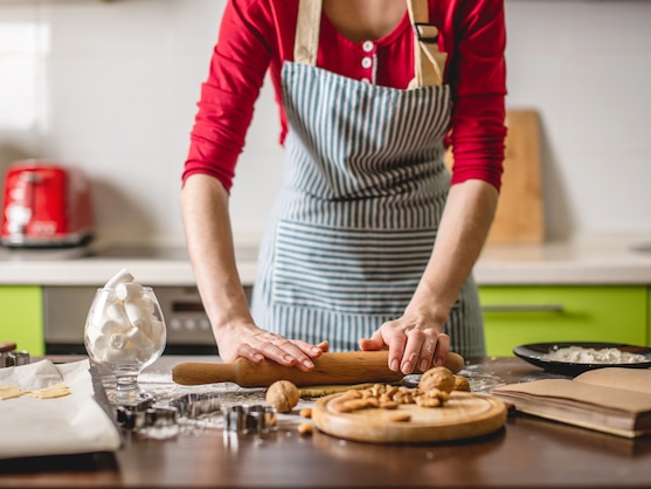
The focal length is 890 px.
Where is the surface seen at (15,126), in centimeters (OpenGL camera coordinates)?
(-91, 35, -259)

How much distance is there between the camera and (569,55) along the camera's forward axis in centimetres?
250

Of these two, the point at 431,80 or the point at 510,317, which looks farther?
the point at 510,317

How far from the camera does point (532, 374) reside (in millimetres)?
1180

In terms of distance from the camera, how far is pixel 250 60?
144 cm

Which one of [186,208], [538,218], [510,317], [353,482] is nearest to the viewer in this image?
[353,482]

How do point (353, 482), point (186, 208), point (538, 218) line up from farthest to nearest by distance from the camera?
point (538, 218)
point (186, 208)
point (353, 482)

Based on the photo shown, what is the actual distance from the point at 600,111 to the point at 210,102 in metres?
1.46

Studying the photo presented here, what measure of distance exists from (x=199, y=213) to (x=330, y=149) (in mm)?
298

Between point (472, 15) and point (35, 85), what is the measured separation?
1.58m

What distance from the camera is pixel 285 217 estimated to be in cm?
159

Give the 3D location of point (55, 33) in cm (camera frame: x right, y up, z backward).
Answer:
(-78, 61, -256)

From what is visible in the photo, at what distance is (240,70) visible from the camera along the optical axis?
56.0 inches

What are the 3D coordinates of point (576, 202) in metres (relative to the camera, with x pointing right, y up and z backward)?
(0.72, 0.12, -2.54)

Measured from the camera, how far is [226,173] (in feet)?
4.61

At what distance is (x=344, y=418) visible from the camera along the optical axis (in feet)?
2.84

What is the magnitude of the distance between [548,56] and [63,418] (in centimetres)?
197

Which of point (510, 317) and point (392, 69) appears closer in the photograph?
point (392, 69)

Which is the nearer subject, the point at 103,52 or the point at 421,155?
the point at 421,155

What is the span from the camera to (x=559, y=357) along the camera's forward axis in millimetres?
1193

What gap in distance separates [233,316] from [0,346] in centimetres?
35

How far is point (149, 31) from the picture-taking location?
2545mm

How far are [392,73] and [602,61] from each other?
1228 mm
